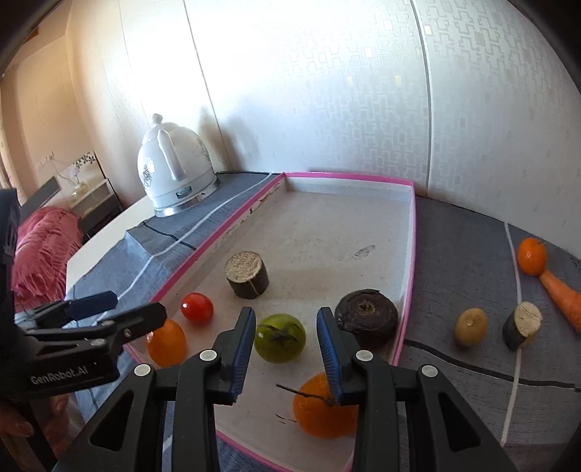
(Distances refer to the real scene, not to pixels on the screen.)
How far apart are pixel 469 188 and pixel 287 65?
11.67 inches

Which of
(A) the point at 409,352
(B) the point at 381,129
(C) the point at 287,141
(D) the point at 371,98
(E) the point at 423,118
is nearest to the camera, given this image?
(A) the point at 409,352

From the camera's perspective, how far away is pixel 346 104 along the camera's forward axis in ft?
0.771

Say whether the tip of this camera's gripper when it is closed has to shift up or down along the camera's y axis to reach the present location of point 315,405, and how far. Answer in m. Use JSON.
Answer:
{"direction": "down", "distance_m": 0.036}

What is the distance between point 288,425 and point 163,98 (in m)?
0.690

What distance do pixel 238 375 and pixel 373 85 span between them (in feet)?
0.992

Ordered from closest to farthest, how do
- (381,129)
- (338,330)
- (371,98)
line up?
1. (338,330)
2. (371,98)
3. (381,129)

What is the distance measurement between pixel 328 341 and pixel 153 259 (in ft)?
0.841

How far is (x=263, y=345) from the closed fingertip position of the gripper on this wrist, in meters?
0.023

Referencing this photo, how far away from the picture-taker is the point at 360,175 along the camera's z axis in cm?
26.8

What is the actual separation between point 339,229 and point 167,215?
1.055ft

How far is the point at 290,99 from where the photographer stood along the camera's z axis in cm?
27.4

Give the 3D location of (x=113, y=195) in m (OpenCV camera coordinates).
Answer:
(-1.767, -0.599, 1.727)

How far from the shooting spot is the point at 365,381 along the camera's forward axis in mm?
65

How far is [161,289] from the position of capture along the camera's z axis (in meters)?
0.175

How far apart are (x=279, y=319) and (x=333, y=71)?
29.1cm

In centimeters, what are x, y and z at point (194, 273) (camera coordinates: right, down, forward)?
(-9.0, 2.0, 20.7)

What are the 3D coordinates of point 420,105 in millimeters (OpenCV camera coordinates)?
(154, -170, 179)

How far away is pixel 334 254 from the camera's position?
208mm

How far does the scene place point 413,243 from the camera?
160 millimetres

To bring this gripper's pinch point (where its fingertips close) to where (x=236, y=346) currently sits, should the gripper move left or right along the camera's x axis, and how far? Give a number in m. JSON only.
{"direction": "left", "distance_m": 0.021}

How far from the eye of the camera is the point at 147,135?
320 millimetres

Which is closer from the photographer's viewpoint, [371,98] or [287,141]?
[371,98]

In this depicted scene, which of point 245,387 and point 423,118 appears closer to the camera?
point 245,387

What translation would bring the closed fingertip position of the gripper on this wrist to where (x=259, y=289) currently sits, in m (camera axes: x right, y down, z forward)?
(-0.023, -0.007, 0.055)

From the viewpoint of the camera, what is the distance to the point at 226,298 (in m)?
0.194

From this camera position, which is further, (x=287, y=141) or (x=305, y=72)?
(x=287, y=141)
